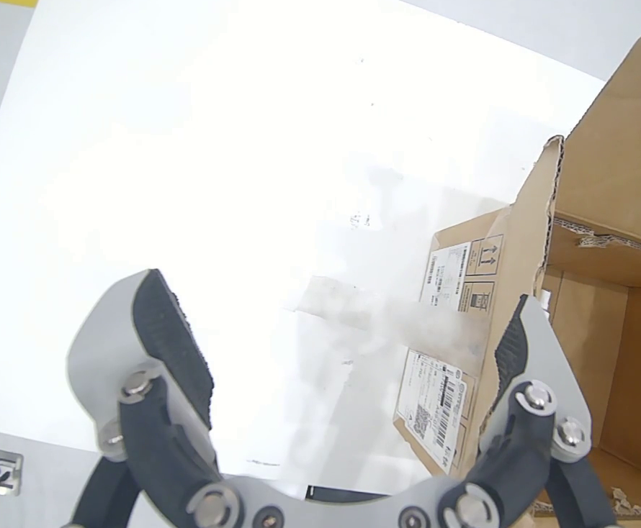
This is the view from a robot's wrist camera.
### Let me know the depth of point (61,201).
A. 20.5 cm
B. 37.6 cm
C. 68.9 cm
B. 37.6 cm

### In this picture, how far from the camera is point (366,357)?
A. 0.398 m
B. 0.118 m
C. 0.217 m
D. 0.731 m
A. 0.398 m

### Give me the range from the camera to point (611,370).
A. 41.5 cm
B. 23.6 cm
A. 41.5 cm

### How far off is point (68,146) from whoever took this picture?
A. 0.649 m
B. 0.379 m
B. 0.379 m

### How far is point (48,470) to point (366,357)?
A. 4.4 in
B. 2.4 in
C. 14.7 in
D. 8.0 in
C. 14.7 in

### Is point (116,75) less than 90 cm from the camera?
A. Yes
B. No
A. Yes

